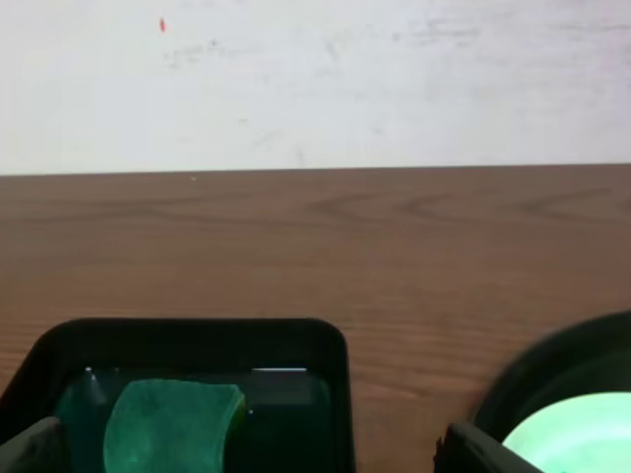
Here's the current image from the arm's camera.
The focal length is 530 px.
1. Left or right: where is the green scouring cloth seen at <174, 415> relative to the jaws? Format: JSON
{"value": "left"}
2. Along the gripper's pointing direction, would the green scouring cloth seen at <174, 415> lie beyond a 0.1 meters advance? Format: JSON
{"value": true}
